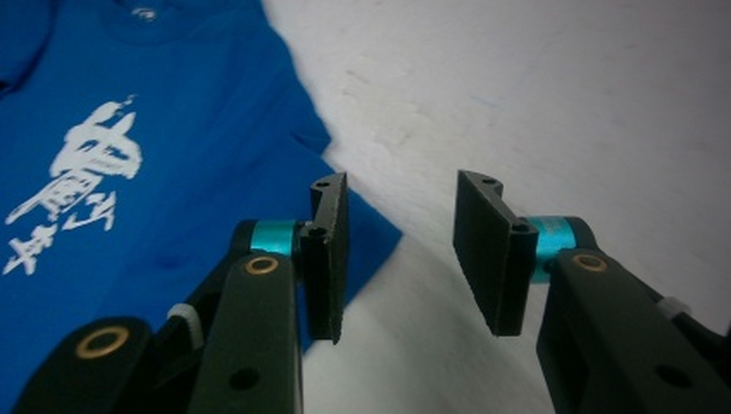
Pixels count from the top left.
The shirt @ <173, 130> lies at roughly 16.8 centimeters from the camera.
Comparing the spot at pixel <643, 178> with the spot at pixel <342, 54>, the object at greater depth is the spot at pixel <342, 54>.
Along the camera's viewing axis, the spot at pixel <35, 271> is 15.7 centimeters out.
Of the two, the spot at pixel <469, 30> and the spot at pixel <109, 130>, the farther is the spot at pixel <109, 130>.
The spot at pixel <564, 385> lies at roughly 6.6 centimeters from the camera.
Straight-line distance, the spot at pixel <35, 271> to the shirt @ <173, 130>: 8.2 centimeters.
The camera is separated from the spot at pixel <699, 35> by 12.4 centimeters.
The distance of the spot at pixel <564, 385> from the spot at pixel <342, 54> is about 15.0 centimeters.
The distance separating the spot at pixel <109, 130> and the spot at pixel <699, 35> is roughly 24.7 centimeters.
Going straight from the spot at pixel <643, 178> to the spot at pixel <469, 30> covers 8.7 centimeters.
